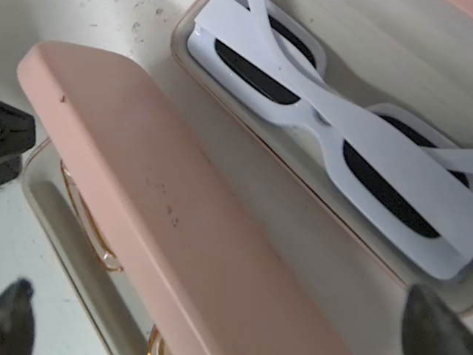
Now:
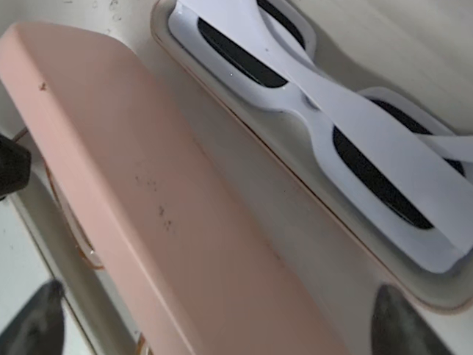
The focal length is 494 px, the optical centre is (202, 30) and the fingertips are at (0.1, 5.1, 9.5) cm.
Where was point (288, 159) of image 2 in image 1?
[300, 171]
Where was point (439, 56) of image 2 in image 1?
[442, 73]
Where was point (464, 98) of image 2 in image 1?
[466, 113]
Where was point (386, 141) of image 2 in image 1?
[394, 154]
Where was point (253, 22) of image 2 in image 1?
[267, 43]
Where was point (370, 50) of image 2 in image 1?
[377, 68]
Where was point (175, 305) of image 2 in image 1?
[190, 297]
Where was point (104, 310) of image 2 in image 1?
[117, 310]
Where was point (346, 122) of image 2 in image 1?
[355, 136]
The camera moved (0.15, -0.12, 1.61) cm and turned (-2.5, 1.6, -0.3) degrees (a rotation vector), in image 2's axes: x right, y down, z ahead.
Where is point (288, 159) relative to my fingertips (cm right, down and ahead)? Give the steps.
In image 1: (300, 171)
Lens distortion: small, but non-square pixels can throw off triangulation
Depth by eye ≈ 20.4 cm
Right of the camera ≈ 3.5 cm
Down from the camera ≈ 5.0 cm
From the fingertips = (right, down, depth) - fingertips = (3.5, 5.0, 20.4) - (0.1, 5.1, 9.5) = (3.4, -0.1, 10.9) cm
Would closing now pinch that exact spot? no
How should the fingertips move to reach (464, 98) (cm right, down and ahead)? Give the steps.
In image 1: (466, 113)
Lens distortion: small
Corrected for the turn = (466, 113) rotated by (2.5, -1.6, 0.3) degrees = (447, 91)
Disparity in x = 447 - 464 = -17 px
Pixels from centre = 447 - 202 = 245 px
Depth = (focal length · move right - pixels from centre · move ahead) / disparity = (494 · 0.15 - 245 · 1.61) / (-17) = (74.1 - 394.45) / (-17) = -320.35 / (-17) = 18.8 cm
Right of the camera ≈ 10.0 cm
Down from the camera ≈ 2.4 cm
From the fingertips = (right, down, depth) - fingertips = (10.0, 2.4, 18.8) - (0.1, 5.1, 9.5) = (9.9, -2.7, 9.3) cm
Would closing now pinch that exact spot? no
